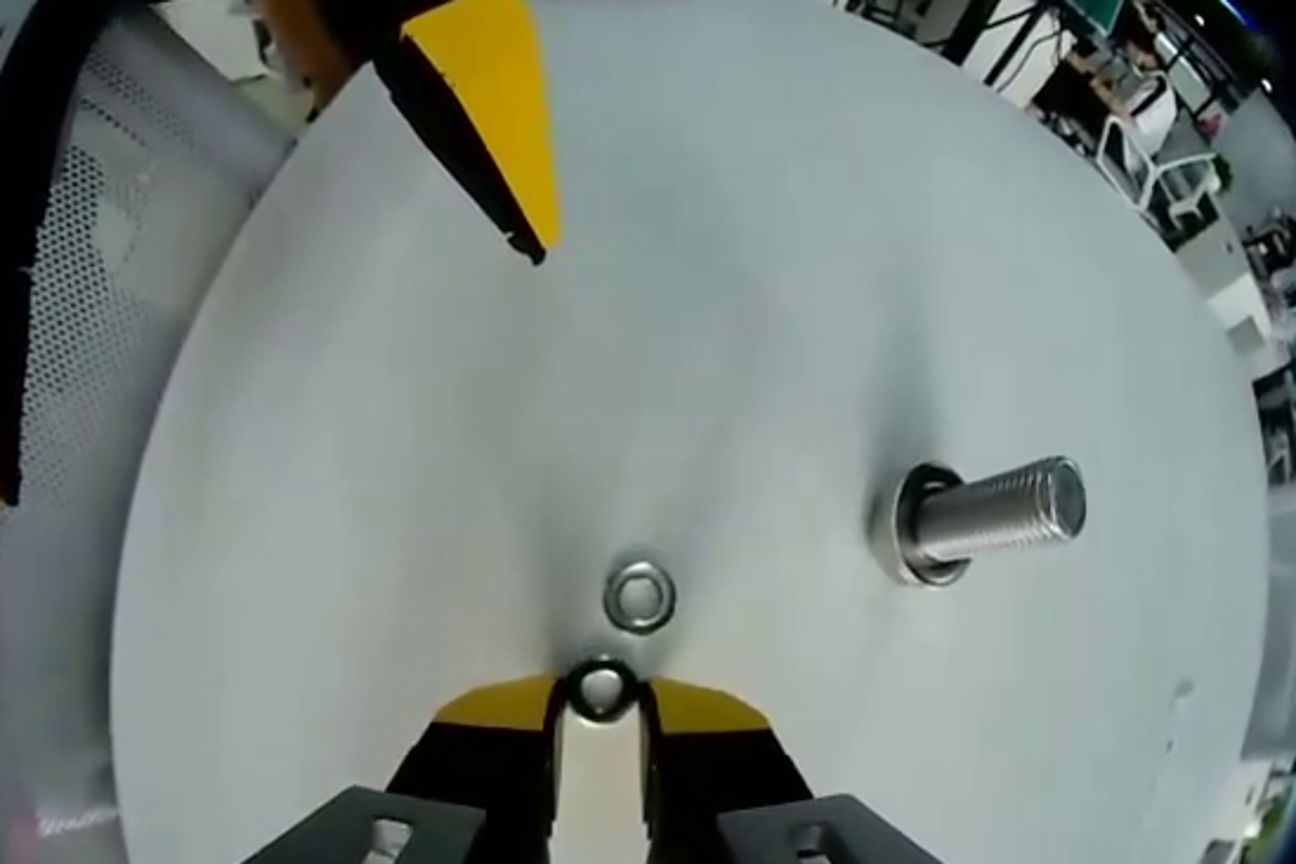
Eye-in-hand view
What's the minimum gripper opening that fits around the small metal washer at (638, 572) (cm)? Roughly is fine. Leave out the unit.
2

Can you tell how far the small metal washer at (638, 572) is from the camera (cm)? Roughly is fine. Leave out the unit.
13

